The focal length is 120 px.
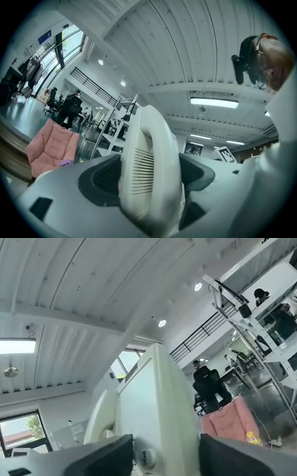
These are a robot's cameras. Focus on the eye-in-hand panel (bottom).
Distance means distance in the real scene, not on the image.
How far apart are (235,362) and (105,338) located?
190.80 inches

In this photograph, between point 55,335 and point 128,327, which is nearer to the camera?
point 55,335

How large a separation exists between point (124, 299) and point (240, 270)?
155.0 cm

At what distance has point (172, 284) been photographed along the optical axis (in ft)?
5.68

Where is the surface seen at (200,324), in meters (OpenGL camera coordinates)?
(2.894, 1.893, -6.711)

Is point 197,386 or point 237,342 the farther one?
point 237,342

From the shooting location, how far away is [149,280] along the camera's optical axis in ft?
5.92

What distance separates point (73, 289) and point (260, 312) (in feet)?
6.21

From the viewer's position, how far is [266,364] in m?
1.06

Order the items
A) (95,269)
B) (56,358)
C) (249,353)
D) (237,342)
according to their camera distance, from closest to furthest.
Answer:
1. (95,269)
2. (56,358)
3. (249,353)
4. (237,342)

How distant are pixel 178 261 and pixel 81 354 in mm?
2272

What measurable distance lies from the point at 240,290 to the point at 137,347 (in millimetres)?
5985

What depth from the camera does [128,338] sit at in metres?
2.29

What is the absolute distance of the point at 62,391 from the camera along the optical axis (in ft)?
8.27

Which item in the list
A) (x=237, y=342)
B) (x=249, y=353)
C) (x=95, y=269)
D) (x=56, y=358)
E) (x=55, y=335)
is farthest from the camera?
(x=237, y=342)

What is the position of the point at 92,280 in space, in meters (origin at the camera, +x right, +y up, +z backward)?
(-0.684, 0.927, -1.385)

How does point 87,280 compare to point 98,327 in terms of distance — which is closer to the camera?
point 87,280

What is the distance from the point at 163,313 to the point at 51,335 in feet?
20.04

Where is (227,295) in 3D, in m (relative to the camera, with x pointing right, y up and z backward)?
(0.637, 0.535, -0.894)

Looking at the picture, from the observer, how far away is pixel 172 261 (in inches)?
66.09

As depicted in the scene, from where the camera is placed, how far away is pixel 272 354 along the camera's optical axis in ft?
3.12

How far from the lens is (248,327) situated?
94.7 centimetres

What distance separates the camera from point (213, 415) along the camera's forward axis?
128.9 cm
